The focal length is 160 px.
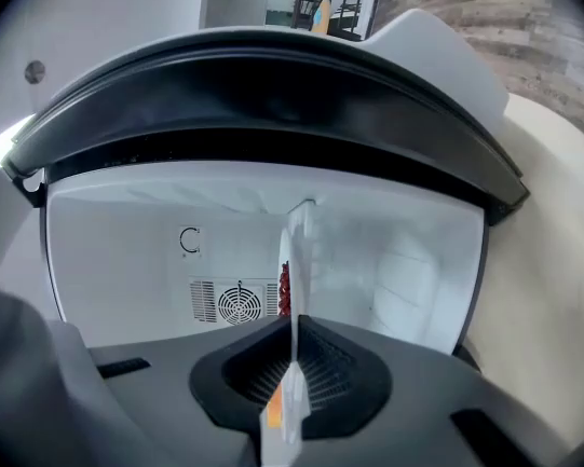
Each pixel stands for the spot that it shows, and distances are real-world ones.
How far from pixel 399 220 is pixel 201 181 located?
254mm

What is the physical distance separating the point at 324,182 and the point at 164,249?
1.037 ft

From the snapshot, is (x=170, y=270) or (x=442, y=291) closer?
(x=442, y=291)

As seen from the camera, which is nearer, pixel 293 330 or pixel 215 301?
pixel 293 330

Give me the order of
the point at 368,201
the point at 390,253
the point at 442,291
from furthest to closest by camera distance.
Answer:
the point at 390,253 → the point at 442,291 → the point at 368,201

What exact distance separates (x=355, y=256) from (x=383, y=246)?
62 millimetres

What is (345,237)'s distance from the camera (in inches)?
11.98

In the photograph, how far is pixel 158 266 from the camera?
26.0cm

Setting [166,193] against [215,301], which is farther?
[215,301]

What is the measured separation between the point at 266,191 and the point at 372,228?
252 millimetres

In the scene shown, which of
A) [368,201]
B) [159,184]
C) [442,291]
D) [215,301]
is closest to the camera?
[159,184]

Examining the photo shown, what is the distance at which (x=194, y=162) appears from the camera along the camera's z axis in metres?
0.08

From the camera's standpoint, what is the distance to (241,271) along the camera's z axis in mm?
288

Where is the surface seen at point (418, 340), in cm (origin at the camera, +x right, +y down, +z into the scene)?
(17.2, 14.7, 16.4)

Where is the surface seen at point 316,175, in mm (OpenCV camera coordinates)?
(13, -32, 85)

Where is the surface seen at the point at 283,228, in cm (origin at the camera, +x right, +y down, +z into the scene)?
(-1.5, -1.0, 29.0)

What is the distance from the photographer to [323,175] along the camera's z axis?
0.09m

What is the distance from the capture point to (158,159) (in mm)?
73

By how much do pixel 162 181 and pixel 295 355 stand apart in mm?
138

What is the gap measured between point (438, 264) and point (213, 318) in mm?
385

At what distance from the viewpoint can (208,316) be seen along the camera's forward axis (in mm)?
287

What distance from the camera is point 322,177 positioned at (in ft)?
0.28

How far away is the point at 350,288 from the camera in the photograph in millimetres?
313
